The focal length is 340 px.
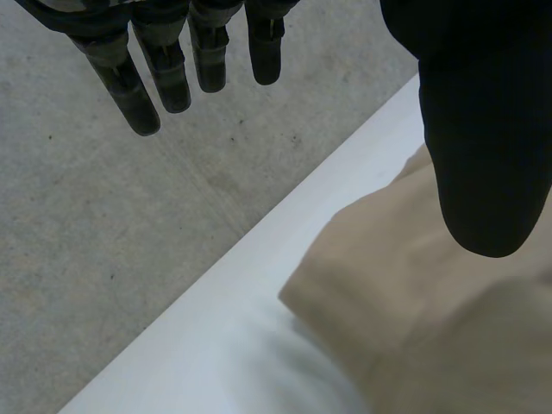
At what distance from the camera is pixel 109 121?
21.23 inches

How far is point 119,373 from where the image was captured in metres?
0.47

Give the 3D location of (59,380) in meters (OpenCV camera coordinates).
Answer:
(-0.321, 0.253, 0.496)

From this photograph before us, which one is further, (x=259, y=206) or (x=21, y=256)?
(x=259, y=206)

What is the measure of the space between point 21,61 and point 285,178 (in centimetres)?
46.1

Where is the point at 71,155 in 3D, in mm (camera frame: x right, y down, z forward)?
(-314, -83, 513)

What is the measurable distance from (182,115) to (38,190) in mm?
251

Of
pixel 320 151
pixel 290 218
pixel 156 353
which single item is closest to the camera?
pixel 156 353

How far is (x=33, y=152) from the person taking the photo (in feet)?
1.61

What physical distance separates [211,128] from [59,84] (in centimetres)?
24.0

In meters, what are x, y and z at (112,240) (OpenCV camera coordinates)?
(-0.261, 0.048, 0.536)

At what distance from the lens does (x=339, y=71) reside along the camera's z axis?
755 mm

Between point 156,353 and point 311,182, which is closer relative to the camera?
point 156,353

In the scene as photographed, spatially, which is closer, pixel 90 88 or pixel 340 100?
pixel 90 88

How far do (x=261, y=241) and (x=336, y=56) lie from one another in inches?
18.69

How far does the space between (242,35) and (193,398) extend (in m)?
0.61

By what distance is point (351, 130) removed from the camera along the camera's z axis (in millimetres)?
763

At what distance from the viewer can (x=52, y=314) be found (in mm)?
495

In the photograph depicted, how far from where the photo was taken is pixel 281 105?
0.69 metres

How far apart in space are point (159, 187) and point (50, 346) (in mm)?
284

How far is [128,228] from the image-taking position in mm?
547

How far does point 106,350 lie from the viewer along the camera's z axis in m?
0.53

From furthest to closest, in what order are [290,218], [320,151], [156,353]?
[320,151] → [290,218] → [156,353]
